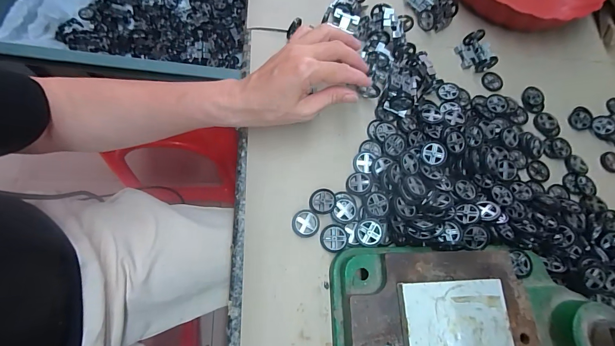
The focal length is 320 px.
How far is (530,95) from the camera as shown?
16.44 inches

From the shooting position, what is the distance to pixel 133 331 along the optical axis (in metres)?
0.451

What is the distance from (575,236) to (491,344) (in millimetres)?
178

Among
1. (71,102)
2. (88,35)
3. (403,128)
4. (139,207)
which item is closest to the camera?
(71,102)

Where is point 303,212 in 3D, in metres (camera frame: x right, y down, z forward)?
(-0.004, 0.040, 0.330)

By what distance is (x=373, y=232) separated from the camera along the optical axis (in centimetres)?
32.5

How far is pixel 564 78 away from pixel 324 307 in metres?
0.454

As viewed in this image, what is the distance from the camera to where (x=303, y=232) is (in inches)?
12.74

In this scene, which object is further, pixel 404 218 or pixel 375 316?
pixel 404 218

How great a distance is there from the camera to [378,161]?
35.5cm

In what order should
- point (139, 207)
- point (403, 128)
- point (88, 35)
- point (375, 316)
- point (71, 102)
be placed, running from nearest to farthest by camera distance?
point (375, 316) < point (71, 102) < point (403, 128) < point (139, 207) < point (88, 35)

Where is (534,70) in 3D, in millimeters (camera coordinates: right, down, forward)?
(314, -141, 446)

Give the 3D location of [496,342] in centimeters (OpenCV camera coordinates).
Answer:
(15.8, 14.2, 26.9)

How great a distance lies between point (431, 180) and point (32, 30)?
0.694 m

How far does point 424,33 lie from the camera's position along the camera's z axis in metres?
0.437

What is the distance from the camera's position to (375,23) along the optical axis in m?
0.407

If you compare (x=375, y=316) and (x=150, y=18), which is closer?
(x=375, y=316)

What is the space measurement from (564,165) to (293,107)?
34.6 centimetres

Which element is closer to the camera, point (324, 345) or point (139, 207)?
point (324, 345)

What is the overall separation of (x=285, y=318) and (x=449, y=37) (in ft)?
1.349

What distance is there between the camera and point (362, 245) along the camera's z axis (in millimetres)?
325

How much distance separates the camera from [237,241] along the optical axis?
318 mm

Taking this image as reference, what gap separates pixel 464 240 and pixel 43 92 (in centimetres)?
43.6
